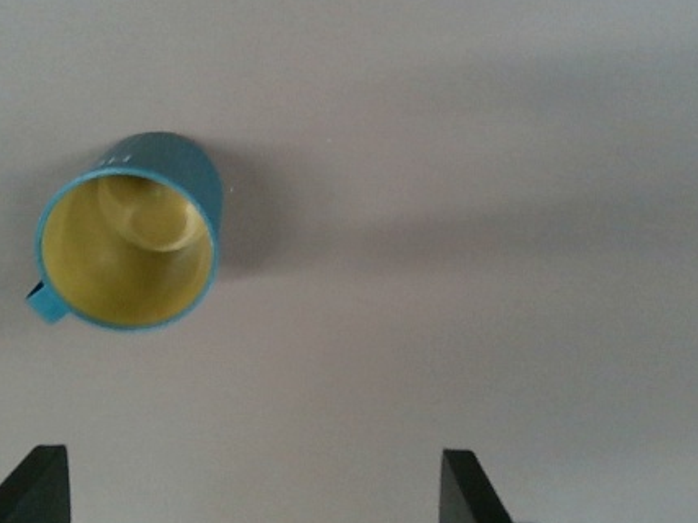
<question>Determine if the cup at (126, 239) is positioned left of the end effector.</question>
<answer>Yep.</answer>
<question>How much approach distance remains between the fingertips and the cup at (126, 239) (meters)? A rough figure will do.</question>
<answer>0.22</answer>
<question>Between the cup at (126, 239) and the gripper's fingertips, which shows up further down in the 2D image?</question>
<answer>The gripper's fingertips.</answer>
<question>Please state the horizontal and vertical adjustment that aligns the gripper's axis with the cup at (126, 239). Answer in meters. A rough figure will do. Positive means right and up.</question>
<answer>[-0.09, 0.03]</answer>
